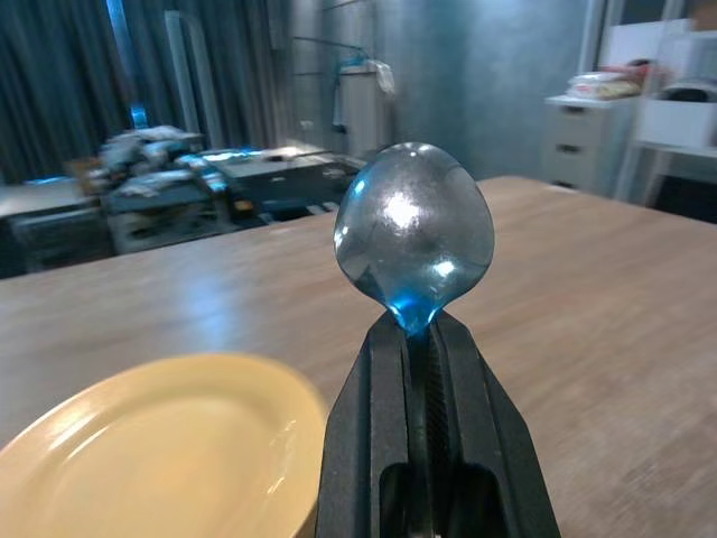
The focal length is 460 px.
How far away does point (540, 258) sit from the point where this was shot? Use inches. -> 22.1 in
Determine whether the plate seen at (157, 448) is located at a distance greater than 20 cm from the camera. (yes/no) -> Yes
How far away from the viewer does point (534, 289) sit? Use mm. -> 488 mm
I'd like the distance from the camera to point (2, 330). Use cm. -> 46.9 cm
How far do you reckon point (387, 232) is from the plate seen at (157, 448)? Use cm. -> 26.9 cm
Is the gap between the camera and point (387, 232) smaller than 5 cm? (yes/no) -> No
